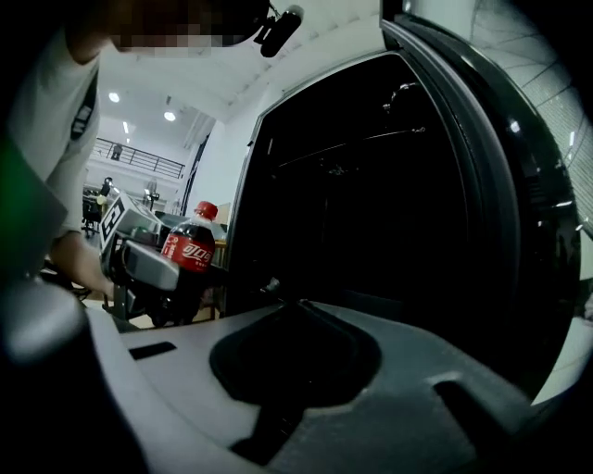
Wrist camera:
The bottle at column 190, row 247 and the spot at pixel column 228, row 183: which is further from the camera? Looking at the bottle at column 190, row 247 and the spot at pixel column 228, row 183, the one further back is the spot at pixel column 228, row 183.
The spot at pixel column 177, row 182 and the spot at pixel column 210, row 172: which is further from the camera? Looking at the spot at pixel column 177, row 182 and the spot at pixel column 210, row 172, the one further back is the spot at pixel column 177, row 182.
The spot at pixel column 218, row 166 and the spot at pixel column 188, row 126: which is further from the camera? Looking at the spot at pixel column 218, row 166 and the spot at pixel column 188, row 126, the one further back is the spot at pixel column 188, row 126.
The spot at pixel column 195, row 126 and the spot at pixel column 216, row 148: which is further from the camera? Looking at the spot at pixel column 195, row 126 and the spot at pixel column 216, row 148, the one further back is the spot at pixel column 195, row 126.
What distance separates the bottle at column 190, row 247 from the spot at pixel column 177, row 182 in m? Measured in 3D, the distance from the bottle at column 190, row 247 to the spot at pixel column 177, row 182 is 7.73 m.
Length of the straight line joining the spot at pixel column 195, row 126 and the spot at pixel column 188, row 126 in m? The Euclidean distance from the spot at pixel column 195, row 126 to the spot at pixel column 188, row 126 measures 0.39 m.
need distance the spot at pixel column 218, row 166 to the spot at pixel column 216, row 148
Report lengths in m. Between the spot at pixel column 218, row 166 and the spot at pixel column 216, row 148, the distance is 0.67 m.
